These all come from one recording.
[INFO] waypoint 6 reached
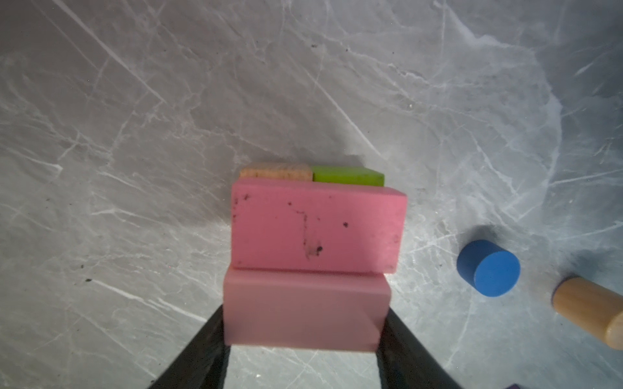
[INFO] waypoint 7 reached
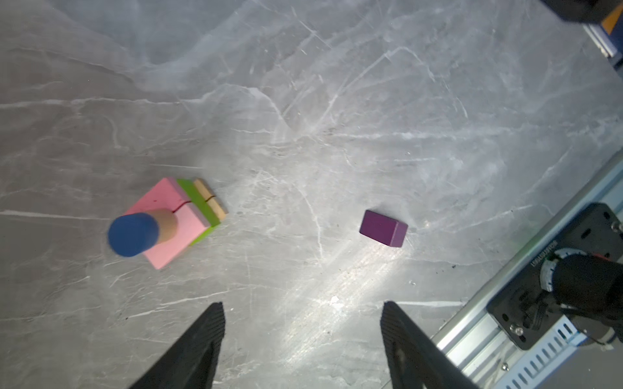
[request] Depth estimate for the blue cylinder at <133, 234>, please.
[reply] 166 mm.
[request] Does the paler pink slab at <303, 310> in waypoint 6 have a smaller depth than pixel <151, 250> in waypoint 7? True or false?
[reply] True.
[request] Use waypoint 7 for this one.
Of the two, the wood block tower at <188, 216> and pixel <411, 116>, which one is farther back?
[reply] Pixel <411, 116>.
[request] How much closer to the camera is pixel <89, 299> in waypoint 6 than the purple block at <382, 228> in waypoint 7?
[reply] 119 mm.
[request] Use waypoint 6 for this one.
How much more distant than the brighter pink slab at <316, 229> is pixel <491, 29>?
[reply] 46 mm.
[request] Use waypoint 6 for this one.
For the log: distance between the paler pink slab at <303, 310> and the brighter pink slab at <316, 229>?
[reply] 29 mm.
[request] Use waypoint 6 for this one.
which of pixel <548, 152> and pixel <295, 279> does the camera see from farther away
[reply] Pixel <548, 152>.
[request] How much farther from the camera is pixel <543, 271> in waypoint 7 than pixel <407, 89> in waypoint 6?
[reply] 148 mm.
